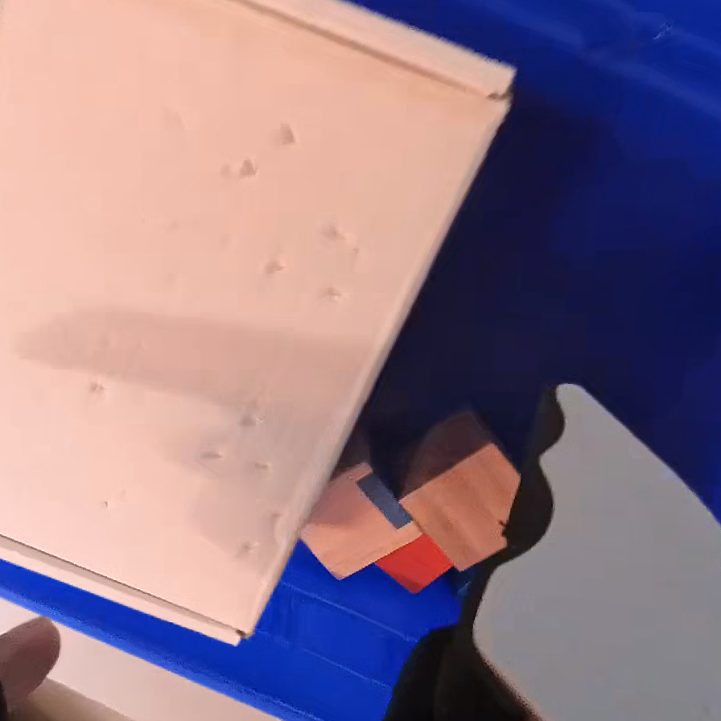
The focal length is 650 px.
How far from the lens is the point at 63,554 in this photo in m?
0.166

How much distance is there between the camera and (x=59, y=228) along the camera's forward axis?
0.139 meters

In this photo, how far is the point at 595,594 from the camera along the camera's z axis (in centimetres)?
8.2

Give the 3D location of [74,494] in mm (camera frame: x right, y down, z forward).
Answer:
(-77, 36, 159)

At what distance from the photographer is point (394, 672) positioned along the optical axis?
0.234m

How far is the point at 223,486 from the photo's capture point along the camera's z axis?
0.161 meters

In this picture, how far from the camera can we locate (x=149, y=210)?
0.455 ft

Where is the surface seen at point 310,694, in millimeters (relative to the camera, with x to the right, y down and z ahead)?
(-17, 109, 205)

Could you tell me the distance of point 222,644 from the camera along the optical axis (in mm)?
199

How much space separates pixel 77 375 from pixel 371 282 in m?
0.073

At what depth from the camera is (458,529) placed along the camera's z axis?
24.5 cm

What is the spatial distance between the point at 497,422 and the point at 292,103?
0.579 ft

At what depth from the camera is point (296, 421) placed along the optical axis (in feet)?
0.511

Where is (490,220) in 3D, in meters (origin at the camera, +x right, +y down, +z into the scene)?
(0.042, -0.048, 0.255)
